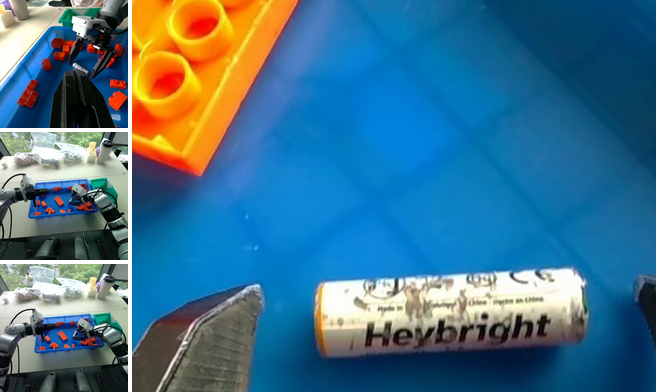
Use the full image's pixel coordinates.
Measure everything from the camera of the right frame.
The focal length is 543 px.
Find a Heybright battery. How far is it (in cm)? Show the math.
Position in the image: (451, 313)
Endpoints: (314, 321), (587, 304)
Span in the image = √((587 - 314)² + (321 - 304)²) = 274 px
Actual span ≈ 4.6 cm
Distance = focal length × actual span / span in the image = 543 × 4.6 / 274 = 9.1 cm
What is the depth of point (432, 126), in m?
0.12
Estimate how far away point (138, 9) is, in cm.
11.0
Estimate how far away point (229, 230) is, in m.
0.11
